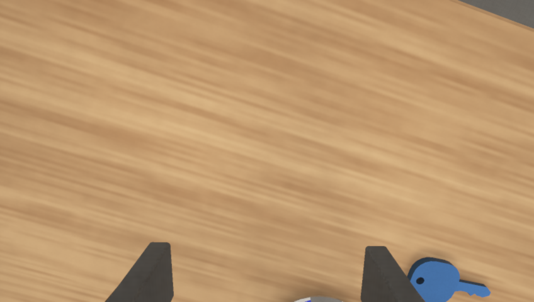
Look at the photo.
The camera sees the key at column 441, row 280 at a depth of 6 inches.
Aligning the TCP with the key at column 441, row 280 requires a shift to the right.
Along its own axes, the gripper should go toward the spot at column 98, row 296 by 3 inches left and 2 inches down.
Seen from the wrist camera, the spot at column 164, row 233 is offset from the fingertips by 2 inches left.
